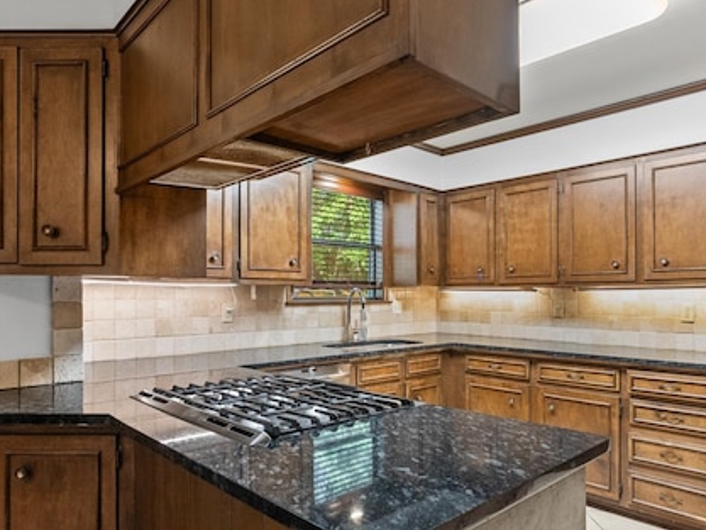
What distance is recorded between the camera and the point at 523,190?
4.11m

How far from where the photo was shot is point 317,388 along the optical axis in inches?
74.5

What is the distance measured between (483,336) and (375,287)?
3.49ft

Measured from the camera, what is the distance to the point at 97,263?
2077 millimetres

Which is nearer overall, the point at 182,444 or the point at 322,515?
the point at 322,515

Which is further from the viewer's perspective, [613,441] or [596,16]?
[613,441]

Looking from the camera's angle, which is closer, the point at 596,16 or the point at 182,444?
the point at 182,444

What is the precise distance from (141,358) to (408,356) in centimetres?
176

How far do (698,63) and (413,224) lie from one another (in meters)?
2.23

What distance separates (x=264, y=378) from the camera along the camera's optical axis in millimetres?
2129

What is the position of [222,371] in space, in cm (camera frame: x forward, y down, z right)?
(245, 50, -61)

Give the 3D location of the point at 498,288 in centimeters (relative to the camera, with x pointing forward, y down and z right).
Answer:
(433, 20, 121)

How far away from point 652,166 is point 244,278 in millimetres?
2697

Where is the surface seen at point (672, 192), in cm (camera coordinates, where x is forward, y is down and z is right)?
(330, -45, 202)

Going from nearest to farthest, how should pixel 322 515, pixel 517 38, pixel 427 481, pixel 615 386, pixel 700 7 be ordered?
pixel 322 515 → pixel 427 481 → pixel 517 38 → pixel 700 7 → pixel 615 386

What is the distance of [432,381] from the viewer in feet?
12.9

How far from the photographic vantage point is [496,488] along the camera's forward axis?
0.94 m

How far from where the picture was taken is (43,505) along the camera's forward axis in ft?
5.54

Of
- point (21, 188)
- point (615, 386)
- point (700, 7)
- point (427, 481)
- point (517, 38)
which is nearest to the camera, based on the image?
point (427, 481)

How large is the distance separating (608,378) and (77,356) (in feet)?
9.78

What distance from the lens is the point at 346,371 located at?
10.8 feet

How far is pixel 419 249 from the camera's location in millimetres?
4523

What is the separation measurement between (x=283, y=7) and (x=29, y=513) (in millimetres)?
1709
